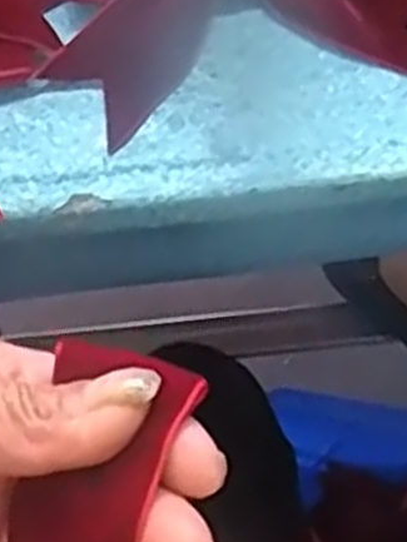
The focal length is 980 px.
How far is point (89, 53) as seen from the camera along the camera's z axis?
342 millimetres

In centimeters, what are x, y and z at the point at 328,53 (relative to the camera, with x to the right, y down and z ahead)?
(4.5, -7.9, 35.5)

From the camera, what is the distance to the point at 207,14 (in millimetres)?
353

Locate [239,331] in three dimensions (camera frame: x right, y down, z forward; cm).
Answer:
(3.4, 5.7, 96.3)

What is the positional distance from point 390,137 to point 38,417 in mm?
176

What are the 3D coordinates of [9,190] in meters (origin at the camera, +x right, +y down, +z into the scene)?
(-0.066, -0.027, 0.332)

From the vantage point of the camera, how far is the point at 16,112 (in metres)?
0.34

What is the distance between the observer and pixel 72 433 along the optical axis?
225mm

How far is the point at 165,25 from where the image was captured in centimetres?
34.8

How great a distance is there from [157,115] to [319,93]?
0.193 feet

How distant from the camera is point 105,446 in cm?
22.7

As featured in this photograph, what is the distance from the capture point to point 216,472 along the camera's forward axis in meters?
0.22

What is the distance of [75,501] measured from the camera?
0.754 ft

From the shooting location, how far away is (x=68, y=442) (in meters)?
0.23
